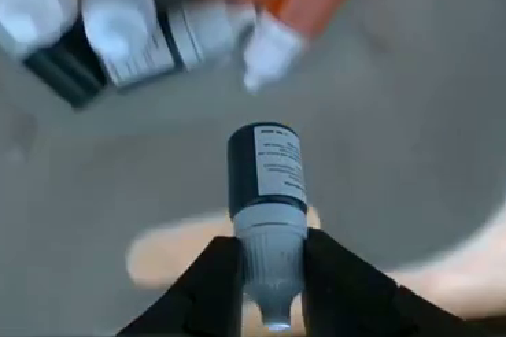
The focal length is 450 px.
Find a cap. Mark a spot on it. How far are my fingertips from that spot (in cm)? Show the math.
Where the fingertips would meet: at (270, 245), depth ≈ 10.9 cm
Cap: at (119, 19), depth ≈ 12.0 cm
Ahead = object depth − fingertip depth = 12.0 − 10.9 = 1.1 cm
Right of the fingertips ≈ -3.9 cm
Down from the fingertips ≈ -5.9 cm
Distance = √(ahead² + right² + down²) = √(1.1² + (-3.9)² + (-5.9)²) = 7.2 cm
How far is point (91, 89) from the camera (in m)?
0.140
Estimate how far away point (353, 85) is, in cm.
16.8
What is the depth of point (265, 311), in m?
0.093
